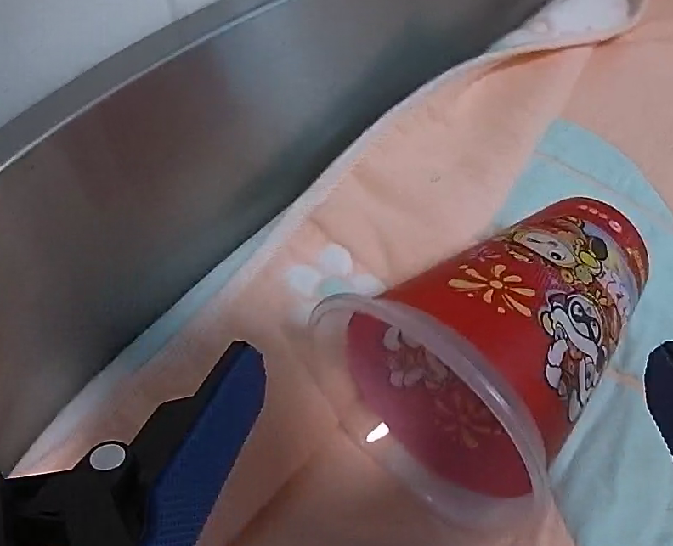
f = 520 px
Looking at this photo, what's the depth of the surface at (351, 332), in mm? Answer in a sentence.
The camera is separated from the surface at (351, 332) by 171 millimetres.
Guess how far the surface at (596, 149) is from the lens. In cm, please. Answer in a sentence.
From the lens, the surface at (596, 149) is about 28.0 centimetres away.
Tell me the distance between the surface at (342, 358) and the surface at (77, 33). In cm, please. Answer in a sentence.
Measured in 3D, the distance from the surface at (342, 358) to the surface at (77, 33) is 15.0 centimetres.
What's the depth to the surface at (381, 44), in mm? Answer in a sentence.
The estimated depth of the surface at (381, 44) from the camera is 250 millimetres.
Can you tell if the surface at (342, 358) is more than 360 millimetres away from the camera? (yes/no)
no
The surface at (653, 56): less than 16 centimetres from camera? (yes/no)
no
